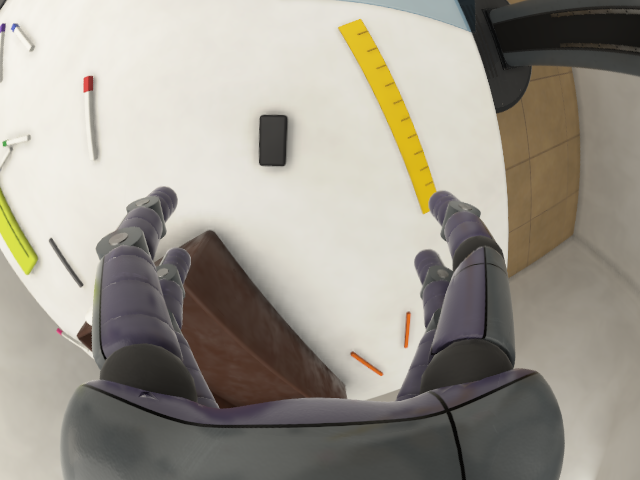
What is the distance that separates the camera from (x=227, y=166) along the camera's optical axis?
31.8 cm

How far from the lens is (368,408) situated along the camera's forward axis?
3.2 cm

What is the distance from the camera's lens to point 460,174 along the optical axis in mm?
344

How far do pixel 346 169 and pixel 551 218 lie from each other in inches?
75.78

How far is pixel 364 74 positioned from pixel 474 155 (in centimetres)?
21.1

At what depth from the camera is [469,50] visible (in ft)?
0.804

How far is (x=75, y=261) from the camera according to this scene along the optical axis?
369mm

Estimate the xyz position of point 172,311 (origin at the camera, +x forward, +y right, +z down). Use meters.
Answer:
(0.107, -0.073, 0.036)

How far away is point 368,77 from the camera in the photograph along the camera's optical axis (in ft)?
0.881

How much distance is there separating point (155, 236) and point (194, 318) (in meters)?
0.425

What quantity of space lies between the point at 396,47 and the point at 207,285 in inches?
15.48

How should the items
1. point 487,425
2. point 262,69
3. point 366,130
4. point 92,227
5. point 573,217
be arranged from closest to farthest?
point 487,425, point 262,69, point 366,130, point 92,227, point 573,217

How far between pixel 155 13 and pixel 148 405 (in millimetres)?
423

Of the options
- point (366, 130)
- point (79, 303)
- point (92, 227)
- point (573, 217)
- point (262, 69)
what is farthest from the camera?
point (573, 217)

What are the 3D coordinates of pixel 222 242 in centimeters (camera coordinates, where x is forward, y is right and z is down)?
(37.1, -15.2, 0.4)

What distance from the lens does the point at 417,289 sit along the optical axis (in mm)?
457

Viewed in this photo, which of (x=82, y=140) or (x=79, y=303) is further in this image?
(x=79, y=303)

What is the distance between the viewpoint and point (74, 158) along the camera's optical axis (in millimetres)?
270

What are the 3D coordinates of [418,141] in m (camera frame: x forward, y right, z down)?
(0.314, 0.138, -0.138)

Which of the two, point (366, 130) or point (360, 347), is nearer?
point (366, 130)

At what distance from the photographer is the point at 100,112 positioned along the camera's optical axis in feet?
0.804

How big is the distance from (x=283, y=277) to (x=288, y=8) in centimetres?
40.5

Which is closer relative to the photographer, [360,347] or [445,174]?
[445,174]
